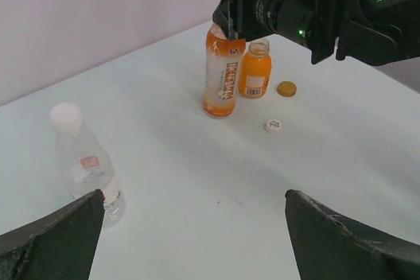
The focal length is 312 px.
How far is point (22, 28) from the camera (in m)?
0.585
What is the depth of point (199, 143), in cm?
58.6
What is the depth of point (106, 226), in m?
0.479
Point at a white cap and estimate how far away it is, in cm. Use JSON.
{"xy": [66, 114], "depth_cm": 32.4}
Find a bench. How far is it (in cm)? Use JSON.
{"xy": [179, 238], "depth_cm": 47.6}
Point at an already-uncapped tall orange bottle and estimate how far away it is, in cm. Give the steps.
Pixel: (220, 82)
Endpoints: (206, 70), (239, 71)
Apparent size = √((239 − 206)² + (71 − 70)²) = 33 px
Real size ≈ 5.7 cm
Depth = focal length × real size ÷ apparent size = 312 × 5.7 ÷ 33 = 53.9 cm
